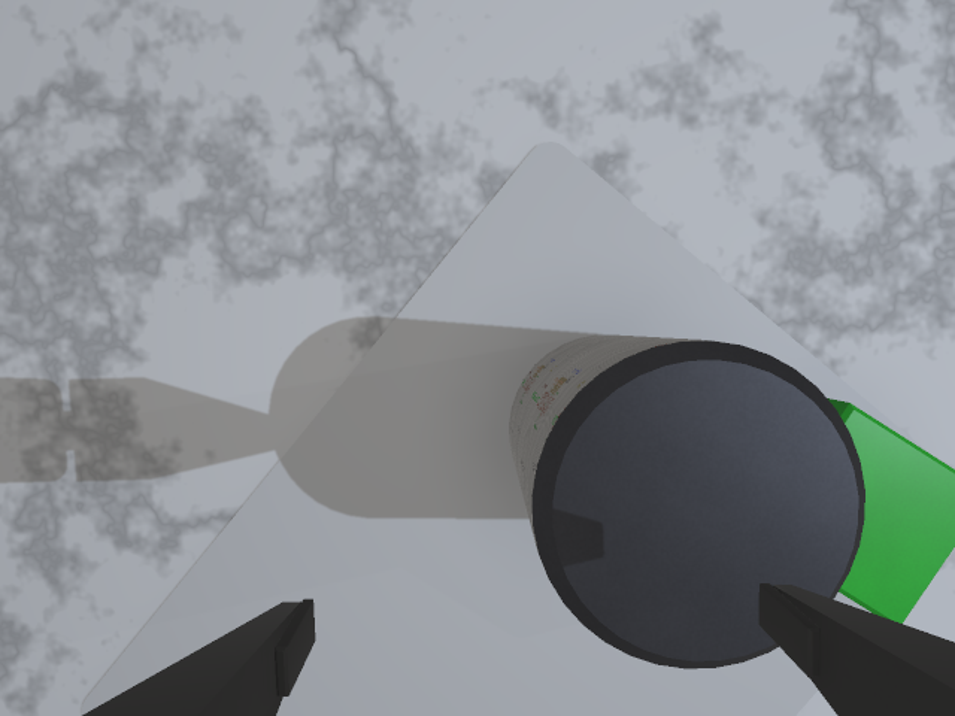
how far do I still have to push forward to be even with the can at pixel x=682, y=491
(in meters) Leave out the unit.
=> 0.028
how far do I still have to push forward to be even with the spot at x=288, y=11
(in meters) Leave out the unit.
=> 0.143
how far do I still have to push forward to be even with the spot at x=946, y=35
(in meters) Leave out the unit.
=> 0.139
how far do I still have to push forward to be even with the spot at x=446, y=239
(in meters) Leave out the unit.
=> 0.141
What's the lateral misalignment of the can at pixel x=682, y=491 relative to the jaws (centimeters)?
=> 3.4 right
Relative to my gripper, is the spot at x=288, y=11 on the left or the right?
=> left
